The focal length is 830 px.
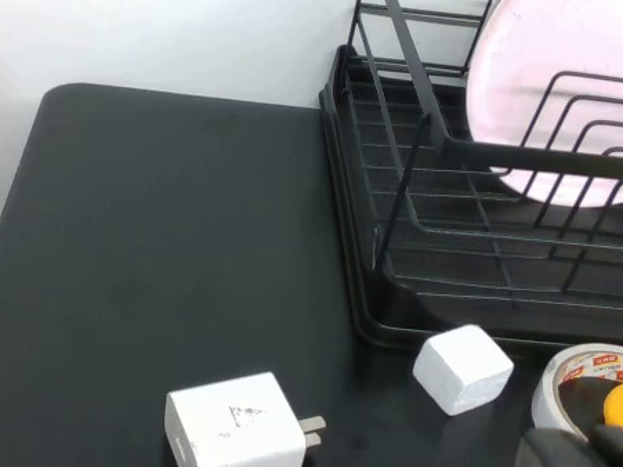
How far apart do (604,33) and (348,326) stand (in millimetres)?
260

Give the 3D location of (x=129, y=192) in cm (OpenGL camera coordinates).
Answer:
(-12.6, 2.8, -57.3)

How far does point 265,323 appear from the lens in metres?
0.49

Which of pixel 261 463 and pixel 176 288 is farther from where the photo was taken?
pixel 176 288

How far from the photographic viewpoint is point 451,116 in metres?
0.70

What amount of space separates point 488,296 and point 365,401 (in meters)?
0.10

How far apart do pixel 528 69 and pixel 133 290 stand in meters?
0.30

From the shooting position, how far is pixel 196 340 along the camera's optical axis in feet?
1.53

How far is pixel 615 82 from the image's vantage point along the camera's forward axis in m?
0.58

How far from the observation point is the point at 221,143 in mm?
648

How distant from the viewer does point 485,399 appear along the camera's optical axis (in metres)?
0.46

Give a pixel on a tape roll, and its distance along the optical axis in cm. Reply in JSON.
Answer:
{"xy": [593, 383], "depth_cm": 48.8}

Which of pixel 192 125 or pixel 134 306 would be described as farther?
pixel 192 125

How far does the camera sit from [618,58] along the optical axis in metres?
0.58

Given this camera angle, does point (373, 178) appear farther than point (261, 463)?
Yes

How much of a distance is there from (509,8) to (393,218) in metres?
0.17

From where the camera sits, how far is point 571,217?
55.3 centimetres

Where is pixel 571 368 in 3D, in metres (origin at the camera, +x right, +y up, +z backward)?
(0.146, -0.077, -0.482)
